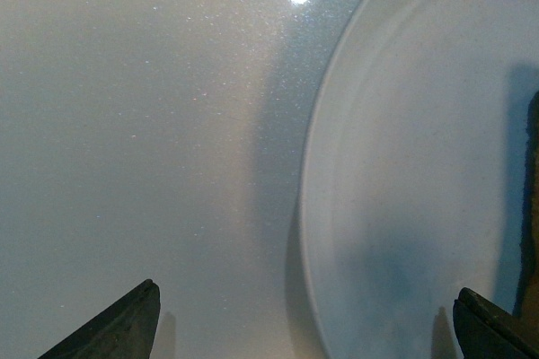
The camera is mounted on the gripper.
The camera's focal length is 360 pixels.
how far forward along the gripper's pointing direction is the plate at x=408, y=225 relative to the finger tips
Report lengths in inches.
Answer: 0.8 in.
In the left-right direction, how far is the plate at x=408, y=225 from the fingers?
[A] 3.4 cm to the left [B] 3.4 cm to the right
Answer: B
